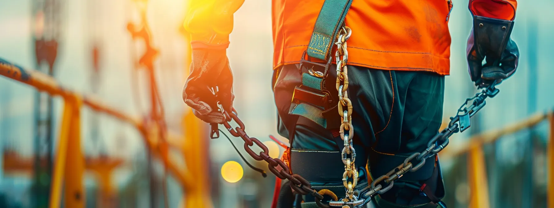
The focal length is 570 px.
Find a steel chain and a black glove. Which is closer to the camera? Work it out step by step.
Steel chain: at (346, 116), depth ≈ 141.0 cm
Black glove: at (207, 82), depth ≈ 162.4 cm
Compare the depths: 141.0 < 162.4
Answer: steel chain
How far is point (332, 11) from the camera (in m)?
1.46
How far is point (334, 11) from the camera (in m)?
1.46
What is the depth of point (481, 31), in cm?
172.5
